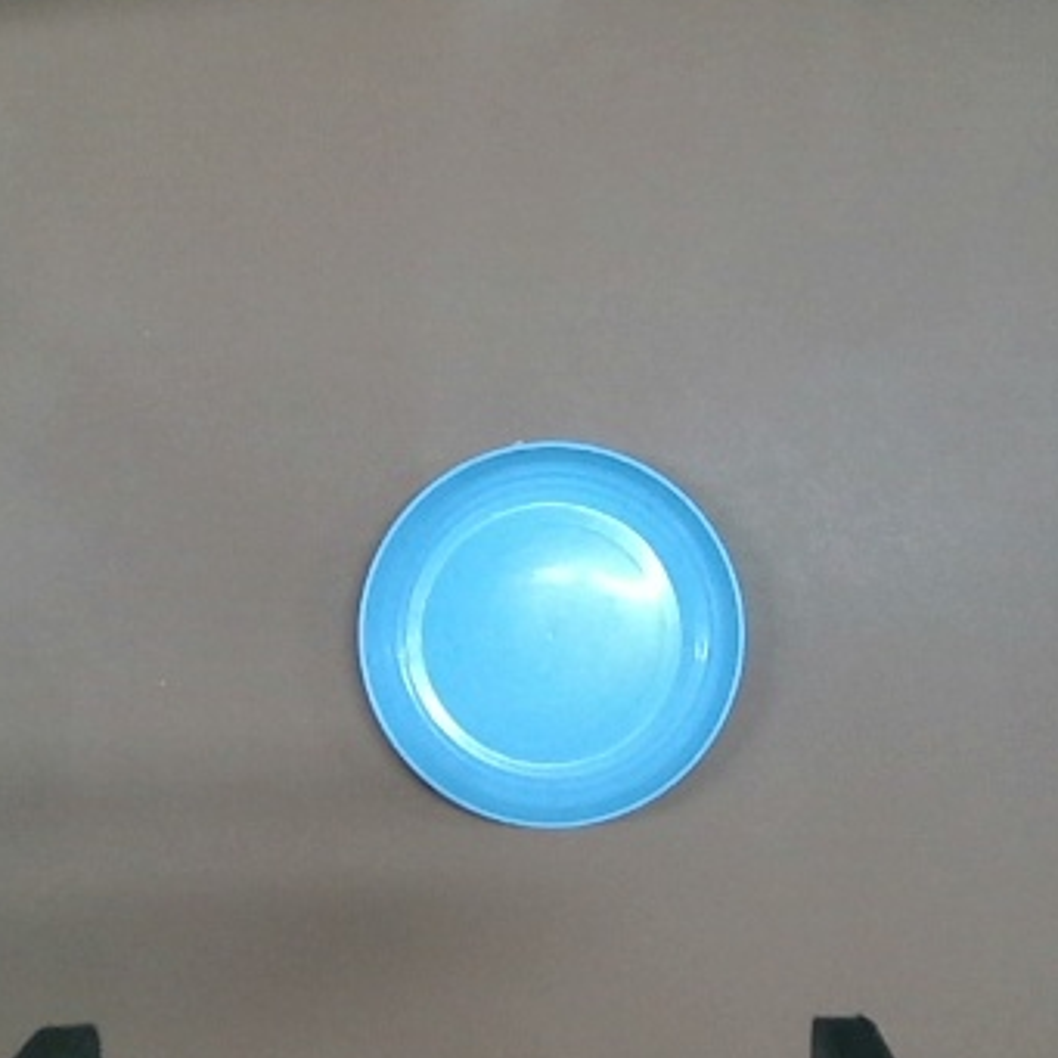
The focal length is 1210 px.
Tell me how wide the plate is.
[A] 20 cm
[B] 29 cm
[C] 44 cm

[A]

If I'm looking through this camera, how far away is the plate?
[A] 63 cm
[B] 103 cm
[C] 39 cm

[A]

